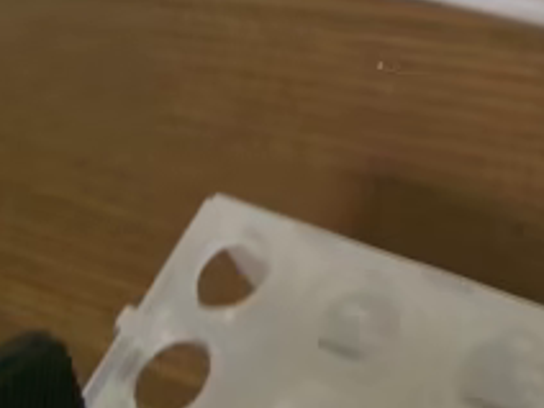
- 3D dist the point at column 434, row 337 to the point at column 124, row 239: 16.9 cm
- depth order the point at column 196, row 324 vs the point at column 103, row 114 - farther: the point at column 103, row 114
- closest to lens, the point at column 252, row 201 or the rack at column 355, row 391: the rack at column 355, row 391
